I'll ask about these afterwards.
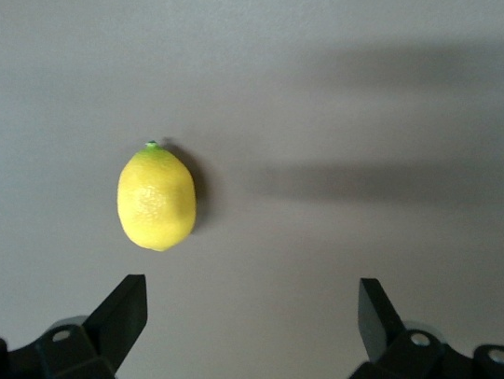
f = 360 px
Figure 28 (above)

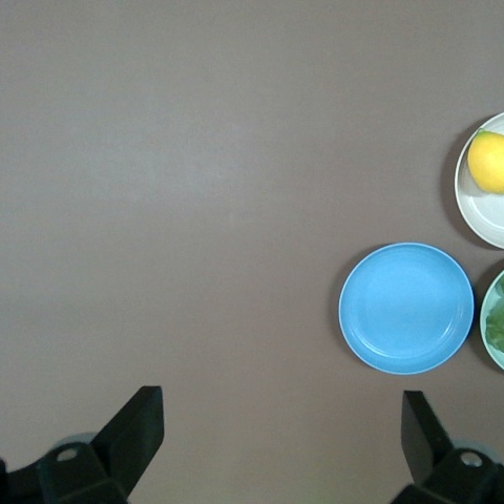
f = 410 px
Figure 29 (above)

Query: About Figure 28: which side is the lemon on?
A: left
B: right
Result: A
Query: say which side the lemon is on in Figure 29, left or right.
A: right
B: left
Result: A
